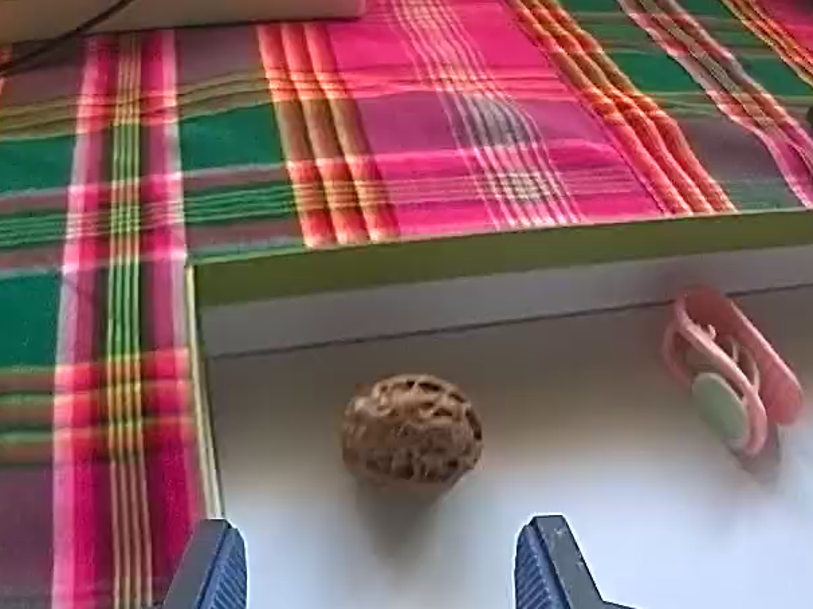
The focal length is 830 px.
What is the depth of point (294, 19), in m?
0.36
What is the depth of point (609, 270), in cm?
22.8
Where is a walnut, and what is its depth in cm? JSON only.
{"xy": [411, 425], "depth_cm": 17.6}
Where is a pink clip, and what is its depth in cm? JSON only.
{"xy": [709, 341], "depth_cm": 21.1}
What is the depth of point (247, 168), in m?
0.28
